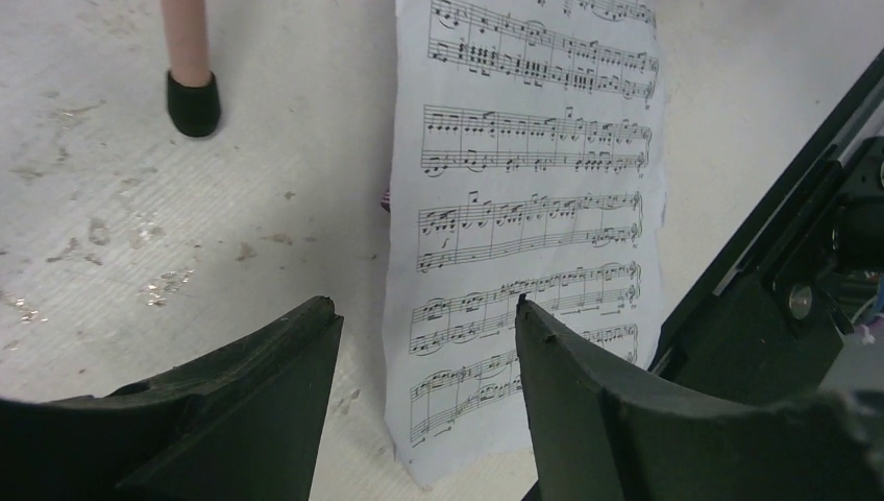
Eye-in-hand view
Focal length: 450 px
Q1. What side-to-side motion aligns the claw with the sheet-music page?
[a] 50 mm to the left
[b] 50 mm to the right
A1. [b]

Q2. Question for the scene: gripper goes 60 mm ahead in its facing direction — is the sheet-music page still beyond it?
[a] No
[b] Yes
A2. [b]

